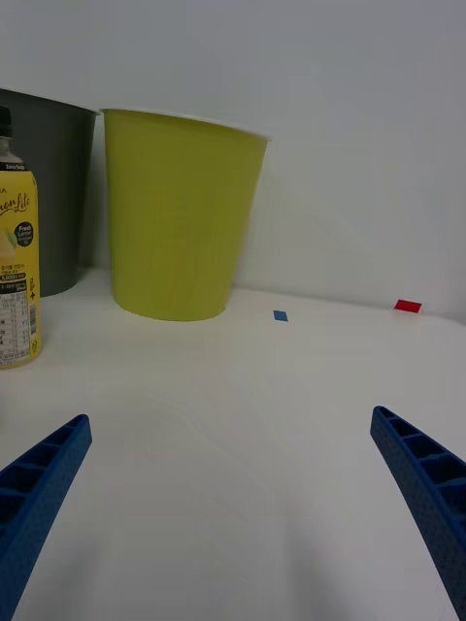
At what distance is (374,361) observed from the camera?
0.458 metres

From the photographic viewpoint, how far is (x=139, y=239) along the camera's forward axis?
1.432 ft

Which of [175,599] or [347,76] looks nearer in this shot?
[175,599]

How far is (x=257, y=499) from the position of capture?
0.788ft

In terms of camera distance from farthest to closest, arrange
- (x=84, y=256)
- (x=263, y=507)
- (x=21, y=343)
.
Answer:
(x=84, y=256) > (x=21, y=343) > (x=263, y=507)

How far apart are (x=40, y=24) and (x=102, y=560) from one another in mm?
602

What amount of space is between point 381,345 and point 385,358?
4.1cm

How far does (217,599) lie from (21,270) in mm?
264

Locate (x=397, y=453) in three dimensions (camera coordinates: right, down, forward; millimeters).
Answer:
(55, 47, 125)

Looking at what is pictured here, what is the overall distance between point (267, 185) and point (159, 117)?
0.241m

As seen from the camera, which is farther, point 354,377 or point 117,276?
point 117,276

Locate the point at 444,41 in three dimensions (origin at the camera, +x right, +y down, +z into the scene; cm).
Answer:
(28.4, -36.2, 50.5)

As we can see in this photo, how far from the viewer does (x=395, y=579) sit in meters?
0.204

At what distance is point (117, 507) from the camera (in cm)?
21.9

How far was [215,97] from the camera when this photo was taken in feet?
1.720

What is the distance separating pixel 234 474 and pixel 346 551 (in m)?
0.080

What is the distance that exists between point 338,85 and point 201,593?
0.587m

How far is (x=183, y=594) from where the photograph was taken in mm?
181

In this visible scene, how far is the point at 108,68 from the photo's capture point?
1.660 feet

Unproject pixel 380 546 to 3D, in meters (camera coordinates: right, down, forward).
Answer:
(0.087, 0.138, 0.221)

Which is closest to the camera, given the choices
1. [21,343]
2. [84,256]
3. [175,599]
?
[175,599]

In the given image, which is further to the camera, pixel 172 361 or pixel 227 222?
pixel 227 222

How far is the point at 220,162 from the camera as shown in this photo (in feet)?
1.318
